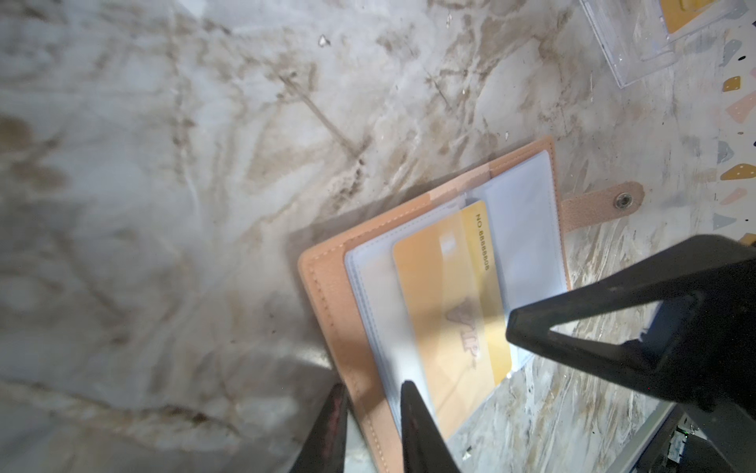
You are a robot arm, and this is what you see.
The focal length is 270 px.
**How far does the gold VIP card seen at (445, 261) lie from the point of view of this shot, in millimeters? Use a full sentence.**
From the lens, the gold VIP card seen at (445, 261) is about 113 millimeters away.

**real length of the gold VIP card seen at (445, 261), in millimeters? Use a full sentence.**
Lengthwise, the gold VIP card seen at (445, 261) comes in at around 86 millimeters.

